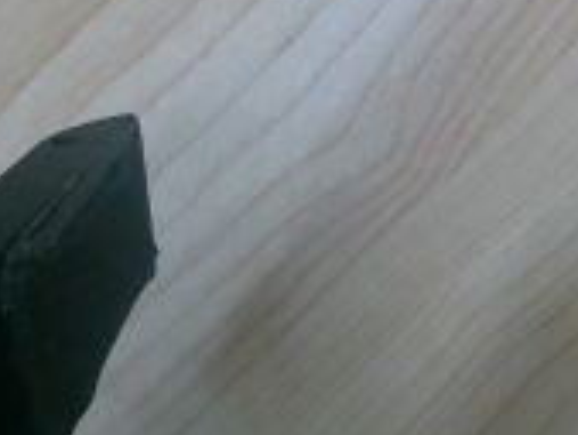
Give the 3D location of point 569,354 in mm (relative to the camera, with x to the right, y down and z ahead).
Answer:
(45, 22, 115)

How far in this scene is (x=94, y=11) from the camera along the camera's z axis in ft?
0.47

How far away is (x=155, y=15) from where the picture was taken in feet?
0.46

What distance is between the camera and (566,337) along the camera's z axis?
0.12 meters

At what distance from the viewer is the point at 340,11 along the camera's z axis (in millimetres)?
136

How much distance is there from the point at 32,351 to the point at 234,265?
55 millimetres

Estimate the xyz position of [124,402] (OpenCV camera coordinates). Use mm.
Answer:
(-25, 29, 123)

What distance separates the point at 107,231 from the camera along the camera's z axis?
0.09 metres

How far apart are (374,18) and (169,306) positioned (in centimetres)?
6.3

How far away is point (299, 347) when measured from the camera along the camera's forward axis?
122mm

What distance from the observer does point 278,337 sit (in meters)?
0.12

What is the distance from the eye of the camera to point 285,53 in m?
0.14

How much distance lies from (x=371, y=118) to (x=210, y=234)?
3.4 centimetres

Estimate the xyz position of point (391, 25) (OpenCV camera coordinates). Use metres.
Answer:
(0.019, -0.035, 0.134)

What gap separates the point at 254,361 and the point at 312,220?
25mm

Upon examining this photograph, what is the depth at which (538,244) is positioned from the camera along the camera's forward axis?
120 mm
